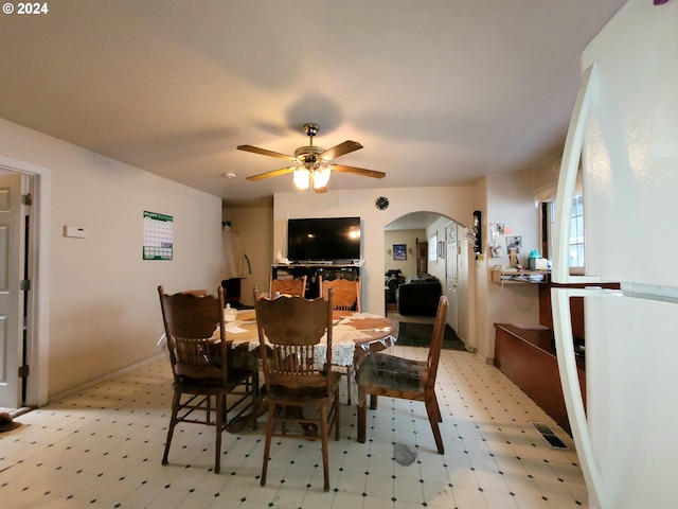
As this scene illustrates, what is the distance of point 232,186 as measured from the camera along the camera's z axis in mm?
4031

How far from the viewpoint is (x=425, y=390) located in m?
1.87

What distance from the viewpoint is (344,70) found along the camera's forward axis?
5.24 ft

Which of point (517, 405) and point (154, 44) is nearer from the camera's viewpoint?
point (154, 44)

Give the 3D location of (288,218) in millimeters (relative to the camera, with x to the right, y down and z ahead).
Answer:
(-796, -561, 4391)

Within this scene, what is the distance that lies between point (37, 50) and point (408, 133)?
91.9 inches

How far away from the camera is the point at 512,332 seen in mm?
2959

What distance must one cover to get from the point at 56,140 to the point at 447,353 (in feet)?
15.9

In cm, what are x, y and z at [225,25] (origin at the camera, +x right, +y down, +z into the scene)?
(-54, -107, 131)

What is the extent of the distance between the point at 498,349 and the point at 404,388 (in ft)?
6.38

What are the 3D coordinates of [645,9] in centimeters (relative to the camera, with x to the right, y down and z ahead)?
(62, -49, 56)

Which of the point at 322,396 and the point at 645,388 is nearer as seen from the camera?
the point at 645,388

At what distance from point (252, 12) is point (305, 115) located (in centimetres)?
83

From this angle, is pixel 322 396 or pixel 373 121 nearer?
pixel 322 396

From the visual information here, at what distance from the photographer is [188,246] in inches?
161

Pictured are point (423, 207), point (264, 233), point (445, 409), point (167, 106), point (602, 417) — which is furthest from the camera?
point (264, 233)

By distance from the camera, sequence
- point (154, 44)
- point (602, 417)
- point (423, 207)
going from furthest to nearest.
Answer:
1. point (423, 207)
2. point (154, 44)
3. point (602, 417)

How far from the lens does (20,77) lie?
165 cm

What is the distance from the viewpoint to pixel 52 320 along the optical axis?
2473 millimetres

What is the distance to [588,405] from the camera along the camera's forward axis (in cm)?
71

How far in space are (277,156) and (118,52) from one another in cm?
101

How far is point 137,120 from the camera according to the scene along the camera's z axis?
214 cm

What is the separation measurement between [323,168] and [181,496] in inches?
88.7
